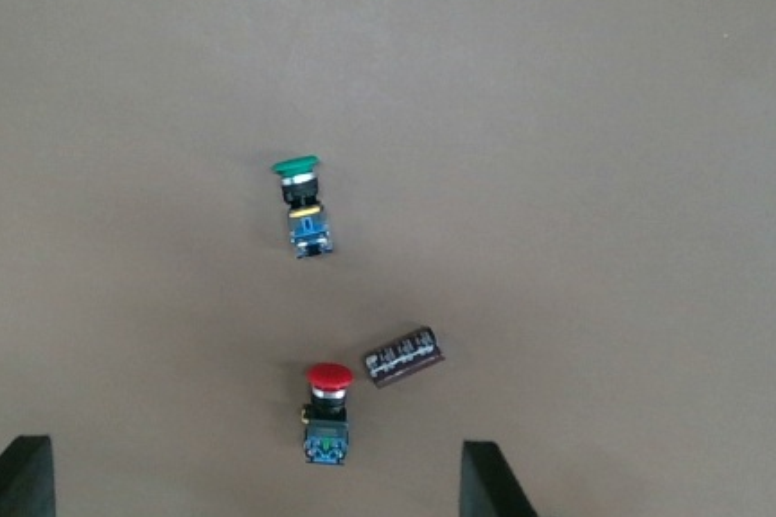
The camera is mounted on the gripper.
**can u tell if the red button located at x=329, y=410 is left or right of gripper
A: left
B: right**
B: right

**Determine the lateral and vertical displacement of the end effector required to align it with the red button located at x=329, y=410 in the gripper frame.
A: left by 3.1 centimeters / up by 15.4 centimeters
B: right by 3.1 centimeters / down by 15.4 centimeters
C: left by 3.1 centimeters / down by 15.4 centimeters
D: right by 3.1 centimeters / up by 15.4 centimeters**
B: right by 3.1 centimeters / down by 15.4 centimeters

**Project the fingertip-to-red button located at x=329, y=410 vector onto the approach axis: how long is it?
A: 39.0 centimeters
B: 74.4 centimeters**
A: 39.0 centimeters

